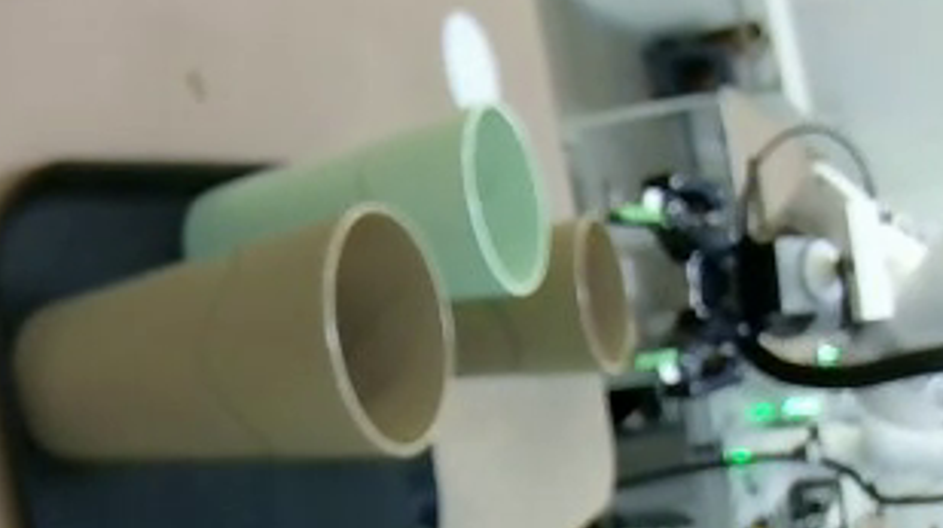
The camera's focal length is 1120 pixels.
* **required jaw opening for the taupe cup seen at column 297, row 343 (centimeters):** 7
* **length of the taupe cup seen at column 297, row 343 (centimeters):** 17
